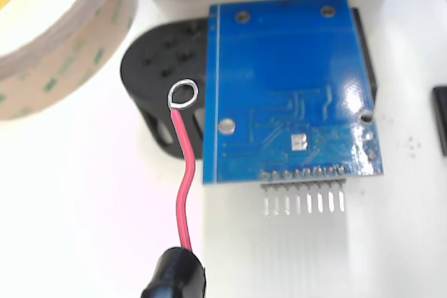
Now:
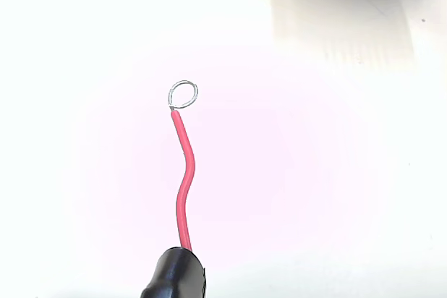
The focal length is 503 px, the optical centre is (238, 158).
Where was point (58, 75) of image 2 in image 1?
[22, 276]
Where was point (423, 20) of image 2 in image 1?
[362, 194]
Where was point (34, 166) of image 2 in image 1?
out of view
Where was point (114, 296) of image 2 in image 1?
out of view
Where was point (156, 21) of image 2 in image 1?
[97, 222]
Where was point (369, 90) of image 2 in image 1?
[293, 291]
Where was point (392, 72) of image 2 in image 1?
[319, 267]
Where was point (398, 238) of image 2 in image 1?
out of view
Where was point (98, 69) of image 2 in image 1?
[54, 273]
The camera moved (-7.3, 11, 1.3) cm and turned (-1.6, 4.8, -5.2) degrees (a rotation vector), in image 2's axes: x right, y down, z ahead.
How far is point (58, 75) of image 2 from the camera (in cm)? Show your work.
In image 1: (22, 276)
Lens distortion: too large to triangulate
Depth ~ 28.4 cm
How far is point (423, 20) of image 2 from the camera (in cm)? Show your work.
In image 1: (362, 194)
Lens distortion: too large to triangulate
Depth ~ 29.7 cm
